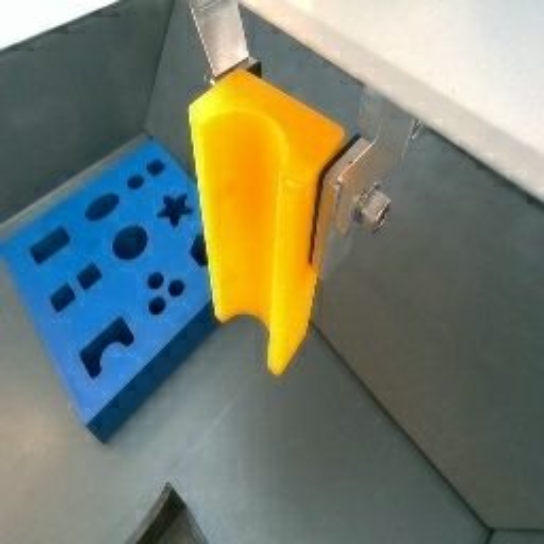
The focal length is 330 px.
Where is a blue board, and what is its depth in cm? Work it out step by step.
Location: (113, 281)
Endpoints: (67, 200), (179, 362)
Apparent span = √((179 - 67)² + (362 - 200)²) = 197 px
Actual span ≈ 23.0 cm
Distance from the camera = focal length · actual span / apparent span = 330 · 23.0 / 197 = 38.5 cm
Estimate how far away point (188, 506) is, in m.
0.329
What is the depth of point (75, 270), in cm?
39.1
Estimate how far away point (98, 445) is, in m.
0.353
